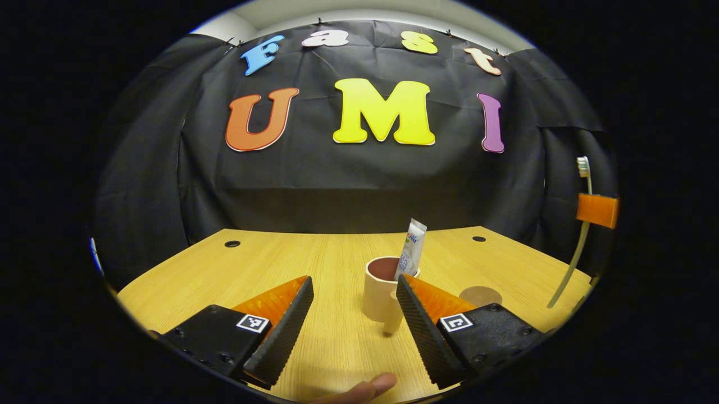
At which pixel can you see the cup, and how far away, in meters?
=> <383, 289>, 0.18 metres
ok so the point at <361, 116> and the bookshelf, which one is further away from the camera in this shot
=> I don't see the bookshelf anywhere in the frame.
